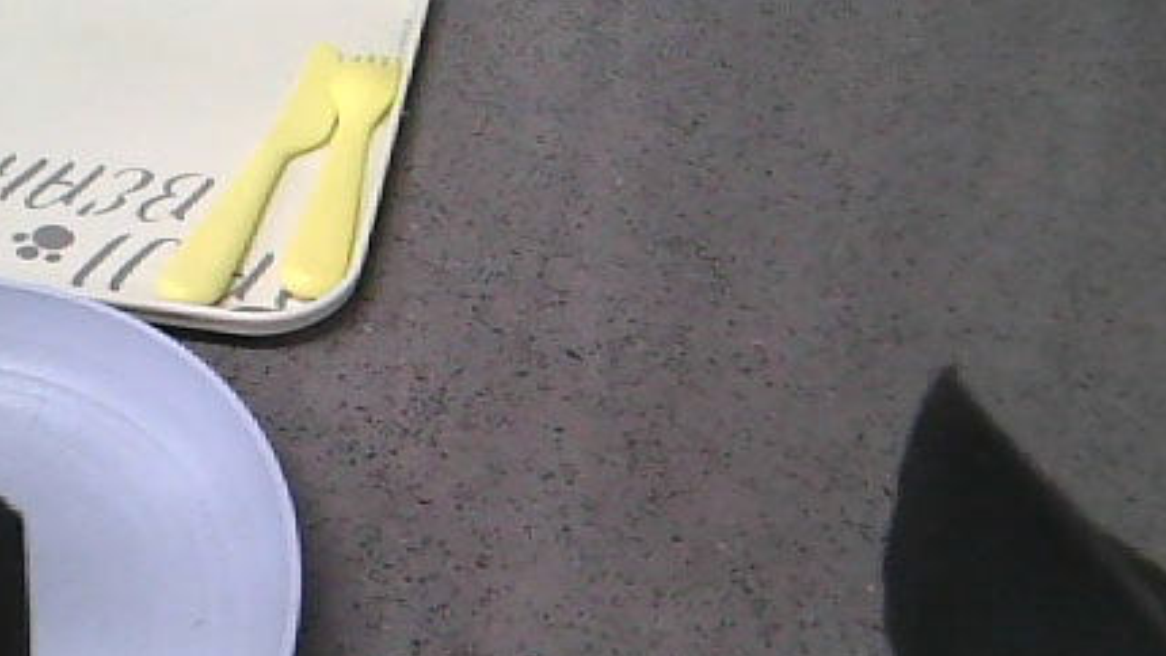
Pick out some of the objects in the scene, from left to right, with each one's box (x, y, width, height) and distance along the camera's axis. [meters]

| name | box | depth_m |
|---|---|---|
| yellow plastic fork | [157, 43, 182, 261] | 0.437 |
| yellow plastic fork | [279, 57, 122, 241] | 0.522 |

